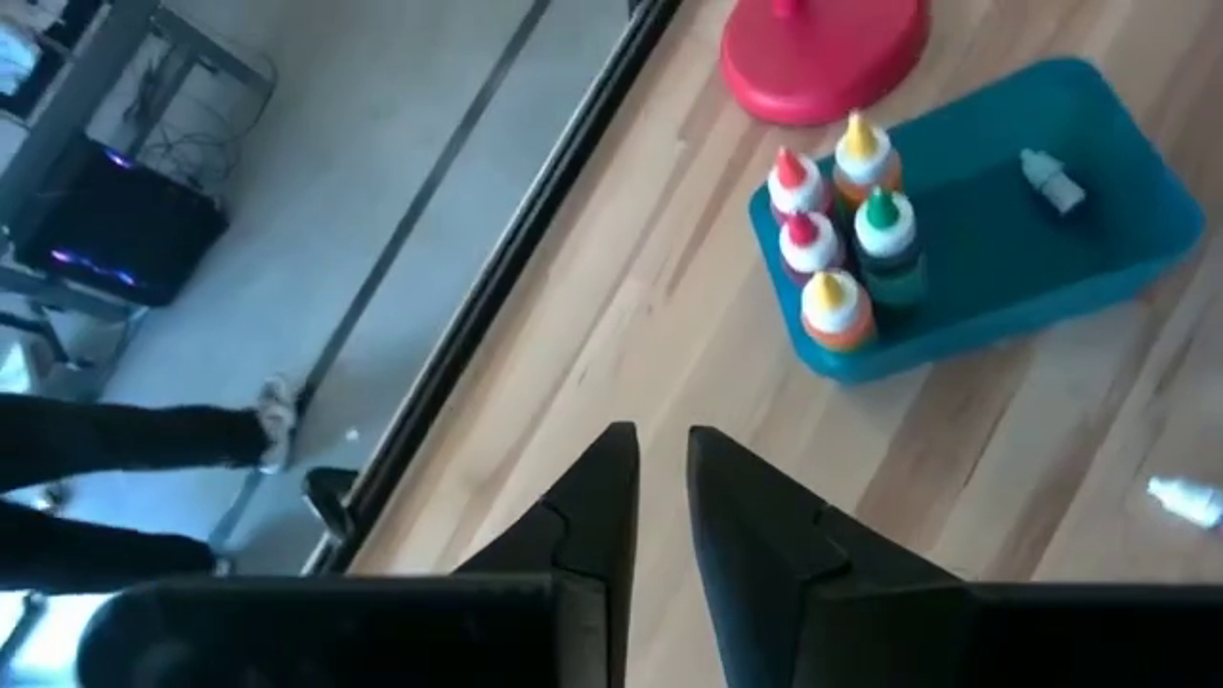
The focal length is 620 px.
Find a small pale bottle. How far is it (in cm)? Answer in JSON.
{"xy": [1050, 180], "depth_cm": 35.2}
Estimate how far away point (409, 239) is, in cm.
197.0
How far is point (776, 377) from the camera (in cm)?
40.6
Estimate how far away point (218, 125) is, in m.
2.704
